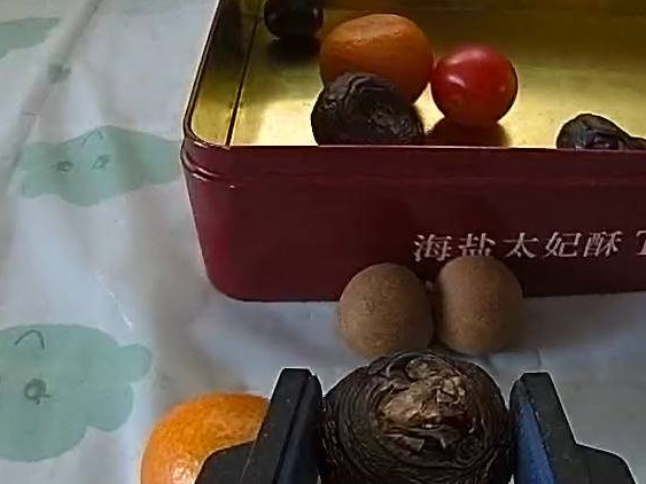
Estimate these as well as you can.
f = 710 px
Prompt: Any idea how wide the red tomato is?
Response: 30mm

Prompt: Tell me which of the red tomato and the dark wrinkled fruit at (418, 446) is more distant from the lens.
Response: the red tomato

